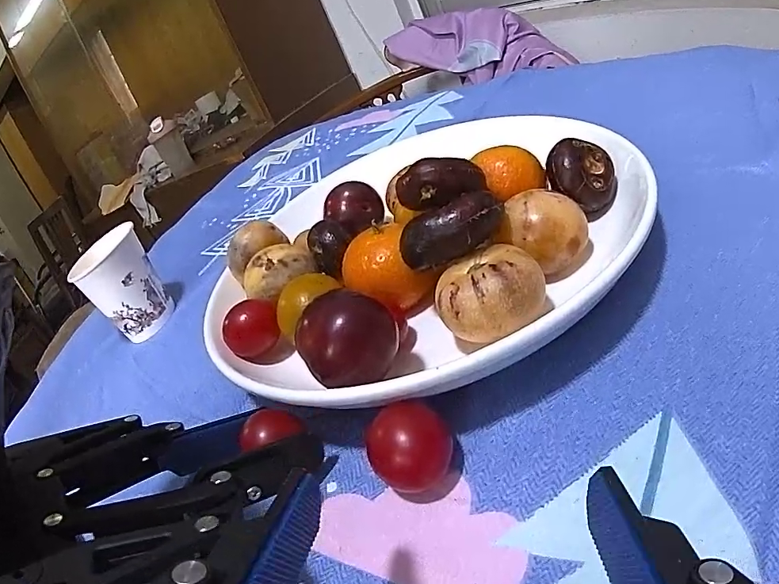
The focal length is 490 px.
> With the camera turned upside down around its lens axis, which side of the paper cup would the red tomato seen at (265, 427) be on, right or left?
left
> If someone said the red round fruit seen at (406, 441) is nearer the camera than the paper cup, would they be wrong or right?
right
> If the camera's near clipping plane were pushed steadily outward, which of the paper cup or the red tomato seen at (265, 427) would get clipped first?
the red tomato
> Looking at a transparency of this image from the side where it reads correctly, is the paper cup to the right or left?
left
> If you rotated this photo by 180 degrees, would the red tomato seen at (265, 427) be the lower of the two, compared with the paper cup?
no
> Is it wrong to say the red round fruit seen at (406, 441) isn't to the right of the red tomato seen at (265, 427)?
yes
